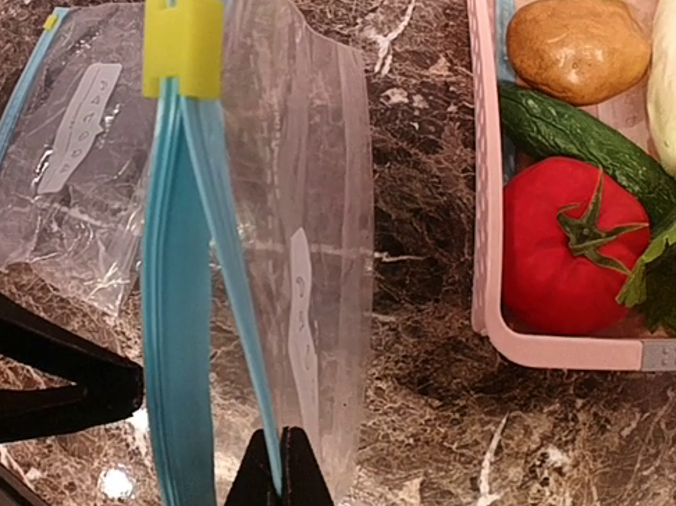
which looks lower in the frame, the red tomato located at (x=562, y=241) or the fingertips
The fingertips

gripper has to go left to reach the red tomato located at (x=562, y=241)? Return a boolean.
False

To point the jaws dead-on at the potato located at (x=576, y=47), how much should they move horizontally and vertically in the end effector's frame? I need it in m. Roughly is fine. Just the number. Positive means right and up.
(0.15, 0.07)

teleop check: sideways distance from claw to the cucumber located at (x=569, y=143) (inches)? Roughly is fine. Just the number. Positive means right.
6

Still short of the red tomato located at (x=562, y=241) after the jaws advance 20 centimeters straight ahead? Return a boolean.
False

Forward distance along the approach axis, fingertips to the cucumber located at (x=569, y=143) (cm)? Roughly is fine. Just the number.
14

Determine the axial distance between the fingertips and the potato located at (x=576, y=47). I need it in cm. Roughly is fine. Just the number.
16

